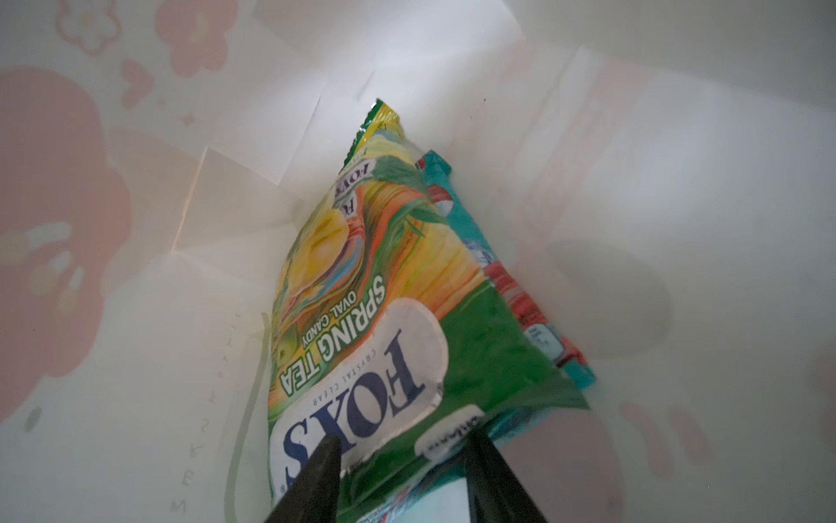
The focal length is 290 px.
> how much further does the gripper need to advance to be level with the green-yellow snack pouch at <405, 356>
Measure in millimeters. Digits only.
13
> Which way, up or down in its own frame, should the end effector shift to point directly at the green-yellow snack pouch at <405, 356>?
up
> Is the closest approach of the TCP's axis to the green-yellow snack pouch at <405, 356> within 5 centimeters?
yes
